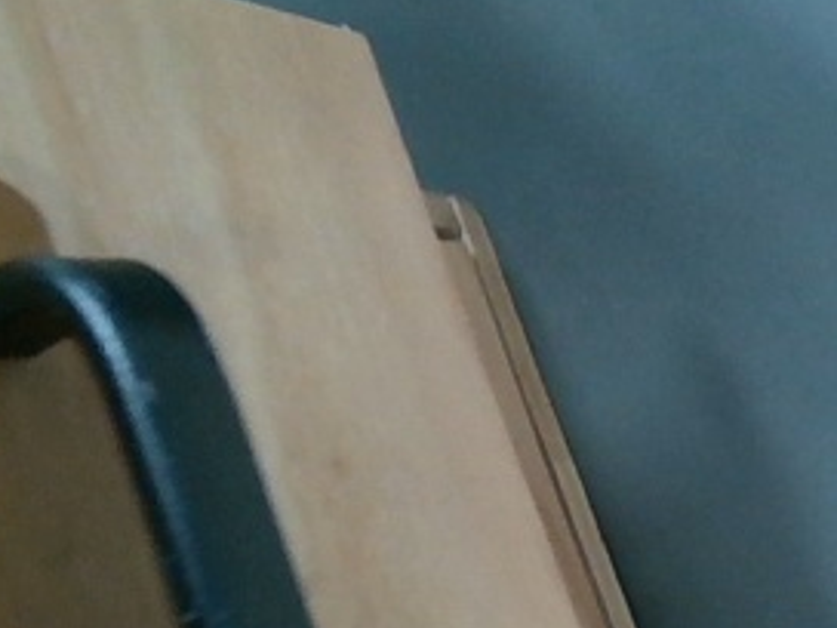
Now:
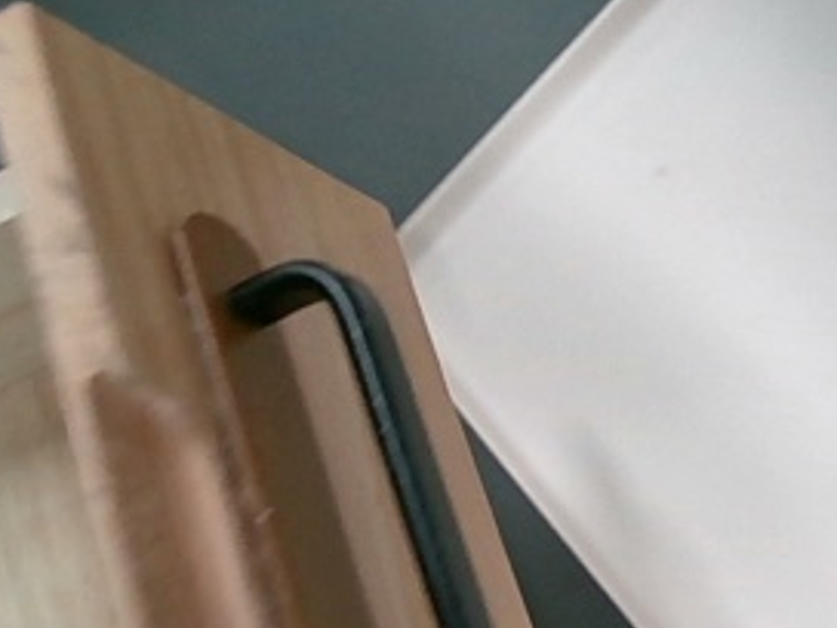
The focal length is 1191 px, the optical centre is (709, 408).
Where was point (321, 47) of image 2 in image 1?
out of view
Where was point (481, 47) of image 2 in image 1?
out of view
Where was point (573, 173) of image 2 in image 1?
out of view
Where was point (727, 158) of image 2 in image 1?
out of view
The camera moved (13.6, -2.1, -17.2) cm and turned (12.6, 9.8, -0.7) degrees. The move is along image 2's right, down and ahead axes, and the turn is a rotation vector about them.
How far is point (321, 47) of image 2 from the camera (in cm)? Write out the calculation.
In image 1: out of view, so can't triangulate
Depth ~ 58.4 cm
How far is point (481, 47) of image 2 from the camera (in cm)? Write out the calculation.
In image 1: out of view, so can't triangulate
Depth ~ 56.0 cm
